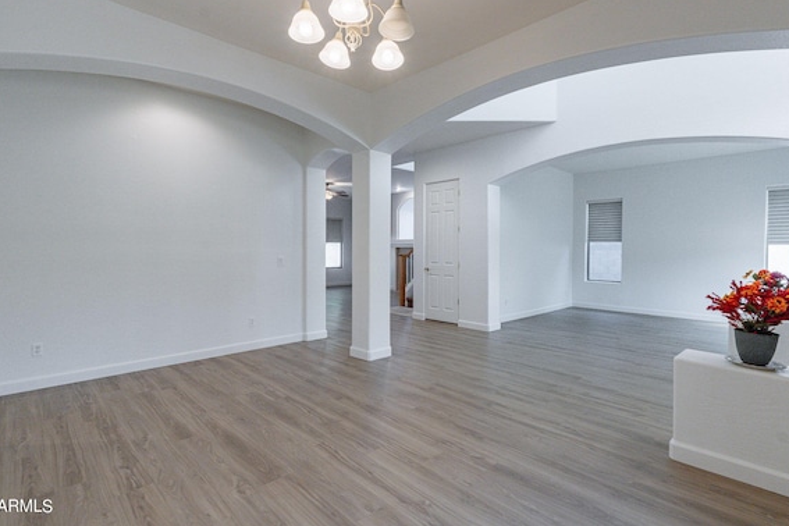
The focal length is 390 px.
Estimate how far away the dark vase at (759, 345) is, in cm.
228.7
